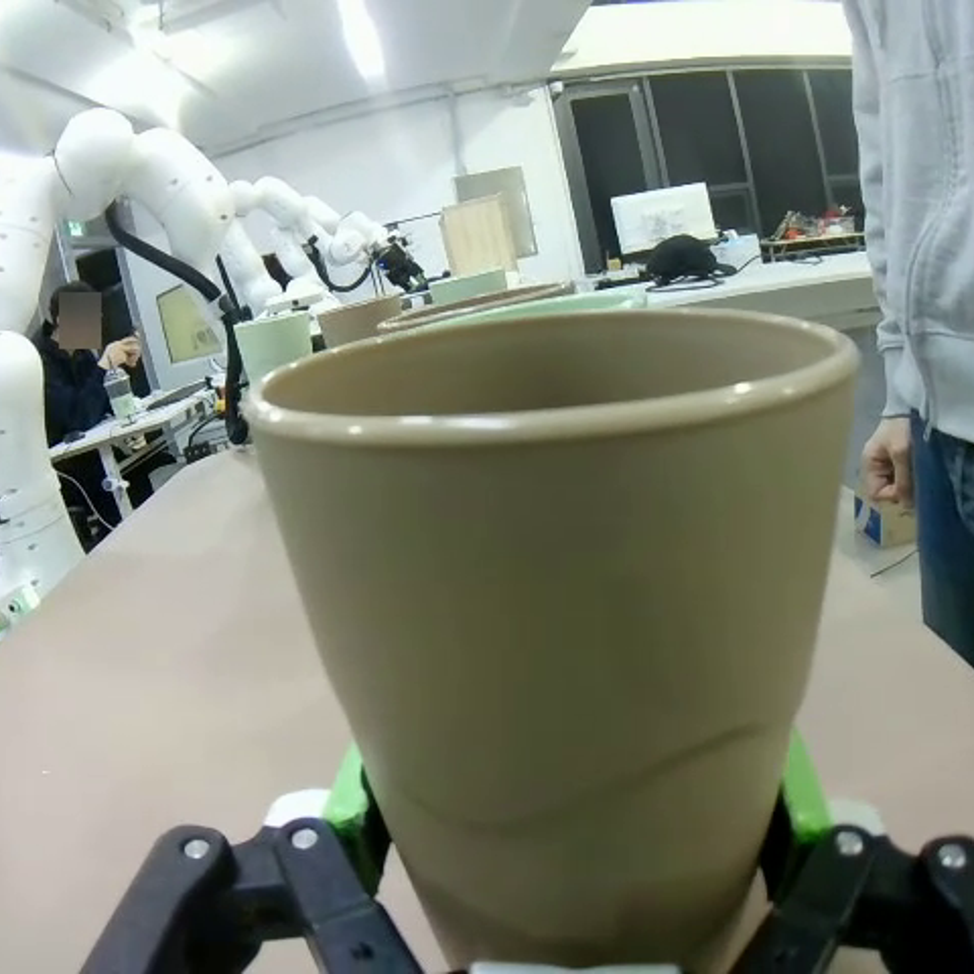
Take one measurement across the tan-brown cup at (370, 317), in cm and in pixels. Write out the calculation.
True size: about 8.2 cm
Endpoints: (323, 331), (401, 309)
Apparent size = sqrt((401 - 323)^2 + (331 - 309)^2) = 81 px
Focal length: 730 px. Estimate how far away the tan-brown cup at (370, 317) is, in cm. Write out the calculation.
Distance from the camera = focal length * true size / apparent size = 730 * 8.2 / 81 = 73.9 cm
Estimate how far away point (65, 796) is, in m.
0.283
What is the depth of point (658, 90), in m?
5.691
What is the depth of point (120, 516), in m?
2.357
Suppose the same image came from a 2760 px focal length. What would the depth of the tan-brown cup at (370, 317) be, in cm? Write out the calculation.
Distance from the camera = focal length * true size / apparent size = 2760 * 8.2 / 81 = 279.4 cm
